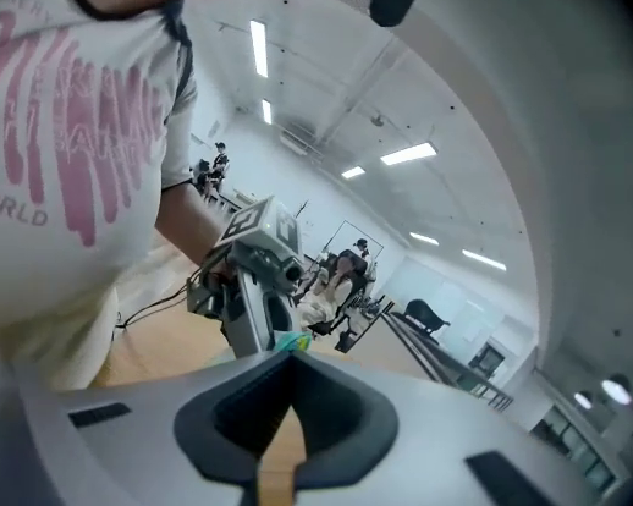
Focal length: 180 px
(1) Tell me which of point (166, 298) and point (347, 314) sits nearer to the lens.
Solution: point (166, 298)
(2) Tell me which of point (227, 252) and point (271, 205) sits nearer to the lens.
Solution: point (227, 252)
(3) Tell me which of point (326, 226) and point (396, 127) sits nearer to the lens.
Solution: point (396, 127)
(4) how far is point (271, 340) from point (326, 226) in real life
No need to be exact.
Solution: 220 inches
(5) I'd like the distance from the camera to point (271, 340). No need to be exact.
Solution: 5 inches
